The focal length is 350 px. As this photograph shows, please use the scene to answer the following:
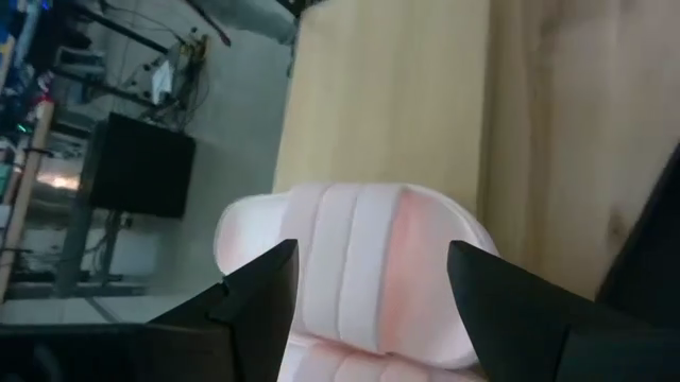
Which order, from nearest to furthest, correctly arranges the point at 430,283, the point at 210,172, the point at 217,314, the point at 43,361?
the point at 43,361
the point at 217,314
the point at 430,283
the point at 210,172

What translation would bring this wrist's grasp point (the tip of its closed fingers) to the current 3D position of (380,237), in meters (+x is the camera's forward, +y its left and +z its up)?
(0.077, -0.010, -0.004)

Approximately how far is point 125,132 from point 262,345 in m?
2.511

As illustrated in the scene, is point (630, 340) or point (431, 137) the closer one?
point (630, 340)

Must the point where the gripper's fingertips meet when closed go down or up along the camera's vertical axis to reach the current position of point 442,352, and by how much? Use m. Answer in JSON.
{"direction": "down", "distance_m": 0.059}

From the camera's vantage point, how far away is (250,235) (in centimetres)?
28.7

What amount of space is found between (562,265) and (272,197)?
0.207 metres

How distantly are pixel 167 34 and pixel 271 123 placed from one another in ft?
6.082

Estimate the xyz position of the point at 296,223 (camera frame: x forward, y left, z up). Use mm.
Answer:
(209, 28, -18)

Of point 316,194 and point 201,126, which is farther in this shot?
point 201,126

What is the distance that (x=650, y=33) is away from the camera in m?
0.198

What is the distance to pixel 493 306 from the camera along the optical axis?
0.261 ft

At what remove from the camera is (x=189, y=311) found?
6.2 centimetres

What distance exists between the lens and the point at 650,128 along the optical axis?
19.0 centimetres

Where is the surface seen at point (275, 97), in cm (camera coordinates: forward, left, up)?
(201.4, 39.4, 57.1)

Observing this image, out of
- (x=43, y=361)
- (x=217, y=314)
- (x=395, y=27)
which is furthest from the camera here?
(x=395, y=27)

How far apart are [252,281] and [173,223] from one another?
9.034 ft

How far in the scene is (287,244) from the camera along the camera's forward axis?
0.330 feet

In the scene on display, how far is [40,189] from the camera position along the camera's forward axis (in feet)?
7.251

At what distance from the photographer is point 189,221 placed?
2386mm

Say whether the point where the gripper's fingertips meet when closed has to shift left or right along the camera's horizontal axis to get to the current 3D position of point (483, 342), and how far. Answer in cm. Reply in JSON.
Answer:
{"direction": "right", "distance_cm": 2.5}

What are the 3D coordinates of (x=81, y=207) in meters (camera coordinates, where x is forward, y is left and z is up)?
(2.125, 1.633, -0.081)

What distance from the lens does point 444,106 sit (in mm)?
226

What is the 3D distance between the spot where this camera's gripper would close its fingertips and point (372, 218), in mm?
83

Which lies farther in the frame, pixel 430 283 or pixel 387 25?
pixel 387 25

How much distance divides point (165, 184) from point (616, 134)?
8.362 feet

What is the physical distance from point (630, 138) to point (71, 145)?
293.6 centimetres
